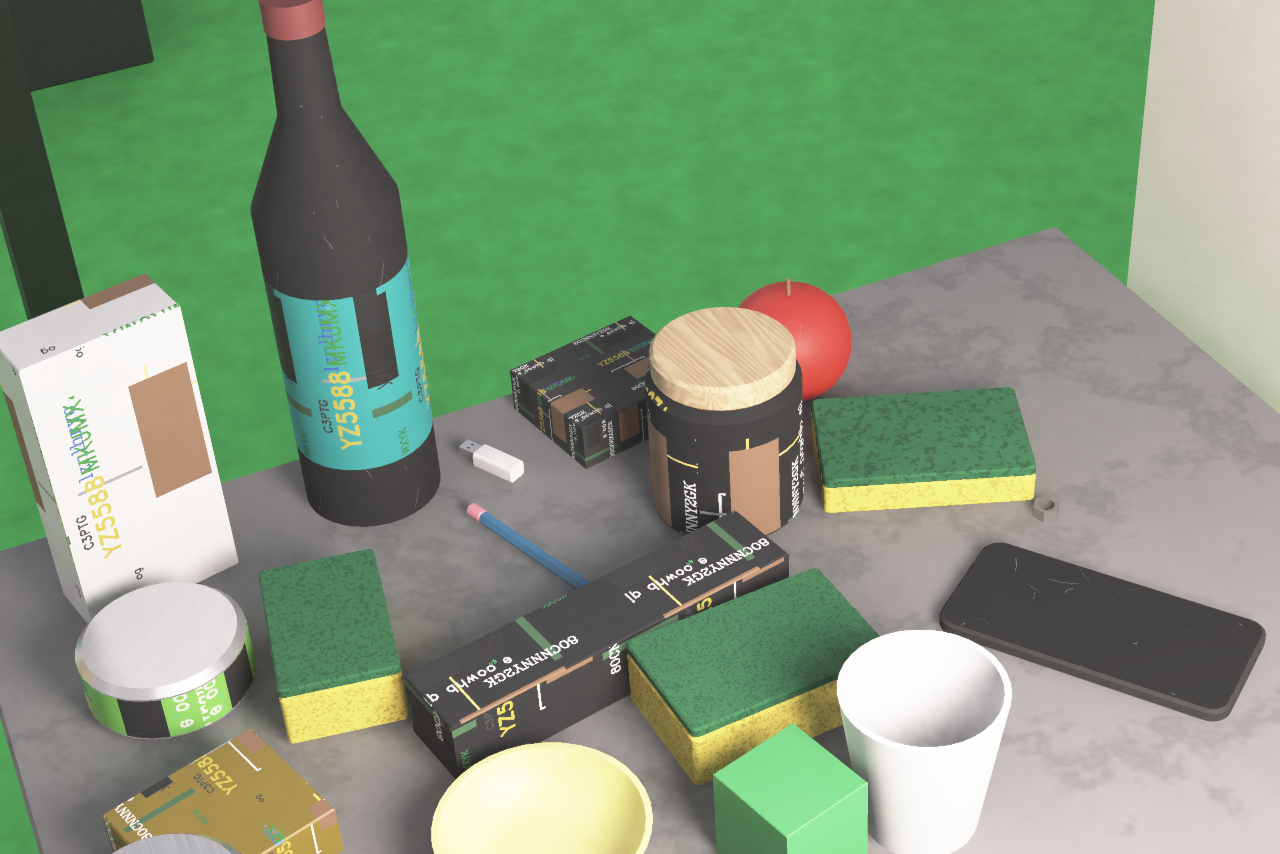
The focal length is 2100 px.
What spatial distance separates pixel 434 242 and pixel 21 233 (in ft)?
2.572

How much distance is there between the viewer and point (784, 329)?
1100mm

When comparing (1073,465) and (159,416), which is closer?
(159,416)

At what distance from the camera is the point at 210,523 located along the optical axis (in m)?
1.112

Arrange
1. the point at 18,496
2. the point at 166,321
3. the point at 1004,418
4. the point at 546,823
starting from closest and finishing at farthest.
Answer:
1. the point at 546,823
2. the point at 166,321
3. the point at 1004,418
4. the point at 18,496

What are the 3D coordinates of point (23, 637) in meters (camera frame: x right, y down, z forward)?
(-0.323, 0.110, 1.100)

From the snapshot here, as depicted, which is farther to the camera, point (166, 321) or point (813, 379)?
point (813, 379)

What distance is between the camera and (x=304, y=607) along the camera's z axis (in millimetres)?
1050

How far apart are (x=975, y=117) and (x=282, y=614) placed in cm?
227.6

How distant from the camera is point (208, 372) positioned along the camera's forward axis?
2732 millimetres

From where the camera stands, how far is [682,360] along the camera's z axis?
3.554ft

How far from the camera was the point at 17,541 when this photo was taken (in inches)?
97.60

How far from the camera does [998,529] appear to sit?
112.4 centimetres

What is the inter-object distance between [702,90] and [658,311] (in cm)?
60.7

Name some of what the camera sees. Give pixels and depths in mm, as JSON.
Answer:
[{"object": "can", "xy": [165, 660], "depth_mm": 1029}]

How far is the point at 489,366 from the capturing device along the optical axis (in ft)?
8.881

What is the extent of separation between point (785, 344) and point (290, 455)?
62.08 inches

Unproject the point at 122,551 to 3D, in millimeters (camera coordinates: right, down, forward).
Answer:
(-267, 64, 1085)
